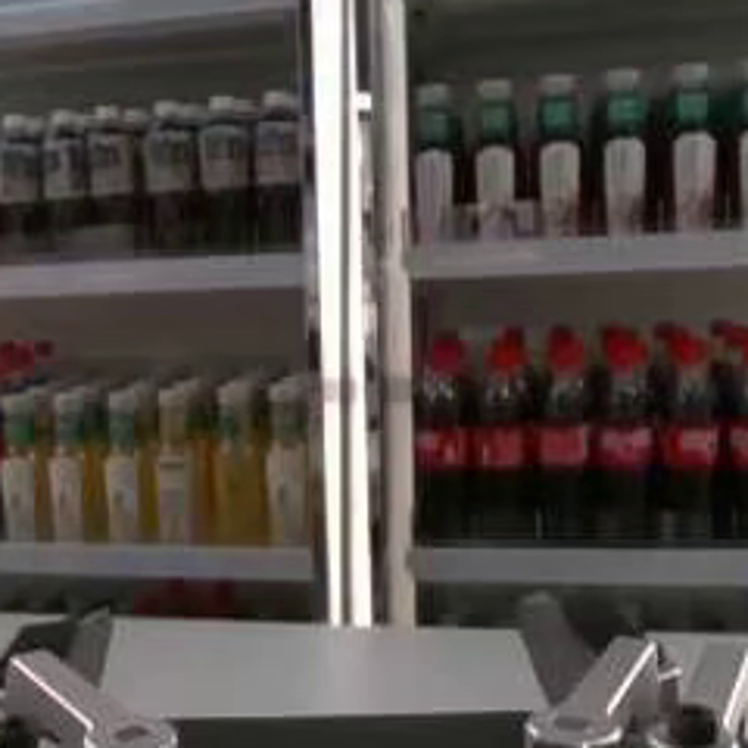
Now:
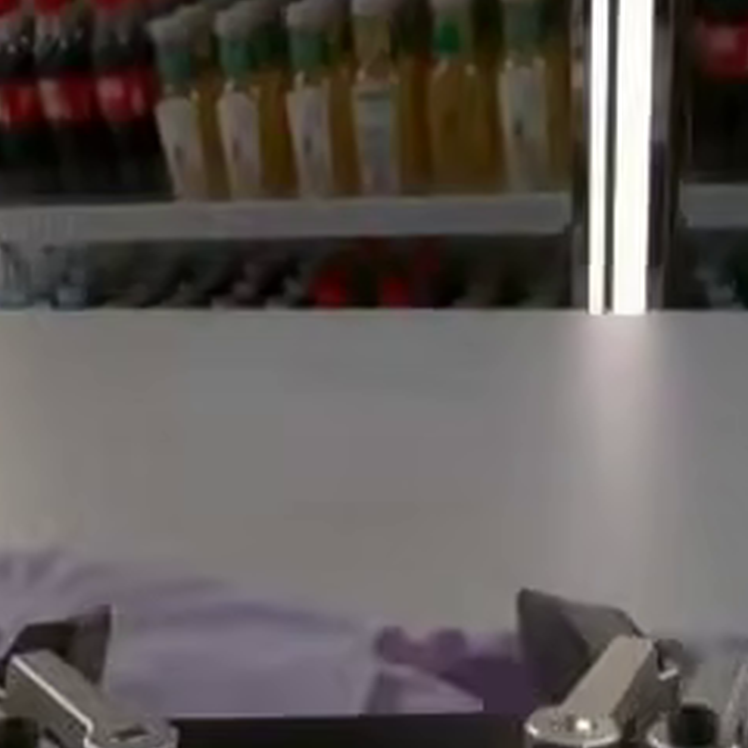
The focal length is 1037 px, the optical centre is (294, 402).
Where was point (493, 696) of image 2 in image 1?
out of view
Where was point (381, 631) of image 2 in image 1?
out of view
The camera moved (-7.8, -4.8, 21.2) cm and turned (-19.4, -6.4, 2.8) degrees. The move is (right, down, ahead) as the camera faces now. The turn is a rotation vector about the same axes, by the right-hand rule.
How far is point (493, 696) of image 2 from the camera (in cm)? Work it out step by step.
In image 1: out of view, so can't triangulate
Estimated depth ~ 31.1 cm
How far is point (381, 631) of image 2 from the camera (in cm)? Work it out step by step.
In image 1: out of view, so can't triangulate
Estimated depth ~ 34.7 cm
